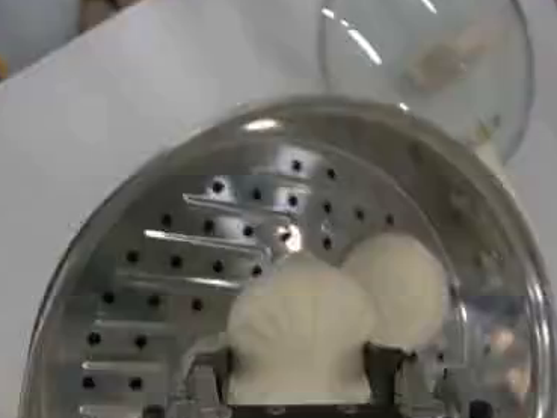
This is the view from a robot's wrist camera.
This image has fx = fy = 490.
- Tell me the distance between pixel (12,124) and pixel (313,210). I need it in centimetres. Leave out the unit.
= 25
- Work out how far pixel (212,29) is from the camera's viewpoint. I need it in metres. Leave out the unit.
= 0.46
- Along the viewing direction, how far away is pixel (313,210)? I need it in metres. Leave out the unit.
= 0.31
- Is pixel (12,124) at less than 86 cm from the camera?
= Yes.
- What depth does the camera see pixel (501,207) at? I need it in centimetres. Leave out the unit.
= 29
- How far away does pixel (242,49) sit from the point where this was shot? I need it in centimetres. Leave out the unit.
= 47
